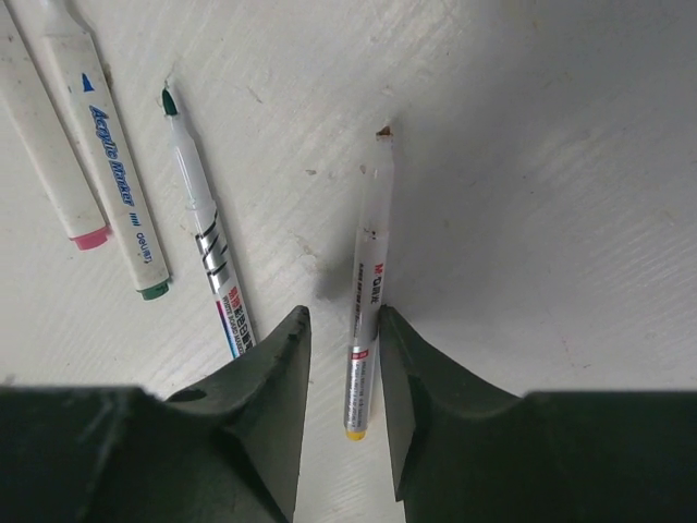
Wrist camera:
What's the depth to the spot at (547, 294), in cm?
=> approximately 13.0 centimeters
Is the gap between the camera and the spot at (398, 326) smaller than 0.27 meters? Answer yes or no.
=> yes
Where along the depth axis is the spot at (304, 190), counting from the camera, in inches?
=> approximately 5.3 inches
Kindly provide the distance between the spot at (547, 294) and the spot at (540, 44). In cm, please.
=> approximately 7.1 centimeters
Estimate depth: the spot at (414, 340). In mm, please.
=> approximately 108 millimeters
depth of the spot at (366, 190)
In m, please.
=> approximately 0.128 meters
